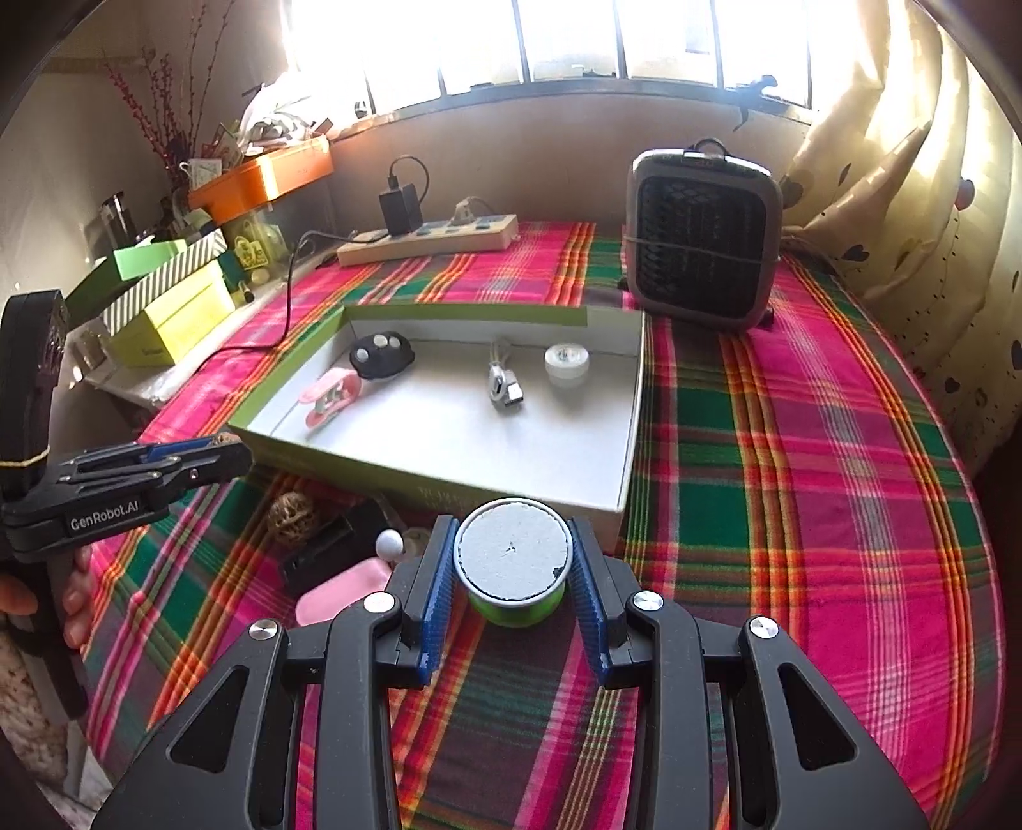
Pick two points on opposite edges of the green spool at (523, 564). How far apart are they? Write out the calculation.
True size ≈ 3.3 cm
Edge pixels: (452, 547), (568, 576)
Size in pixels = √((568 - 452)² + (576 - 547)²) = 120 px
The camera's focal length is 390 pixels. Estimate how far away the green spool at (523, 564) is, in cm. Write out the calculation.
Distance from the camera = focal length · true size / size in pixels = 390 · 3.3 / 120 = 10.7 cm
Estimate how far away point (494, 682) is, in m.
0.13
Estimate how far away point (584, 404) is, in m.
0.23
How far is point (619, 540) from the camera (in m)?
0.17
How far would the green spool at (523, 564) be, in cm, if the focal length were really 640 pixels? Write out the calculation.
Distance from the camera = focal length · true size / size in pixels = 640 · 3.3 / 120 = 17.6 cm
